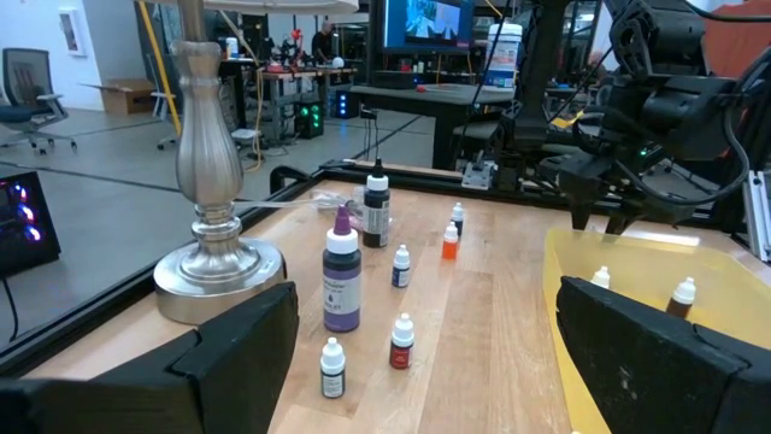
**What's the overall length of the purple bottle seen at <341, 253>?**
11.4 centimetres.

**Edge to edge, how wide is the purple bottle seen at <341, 253>?**
3.2 centimetres.

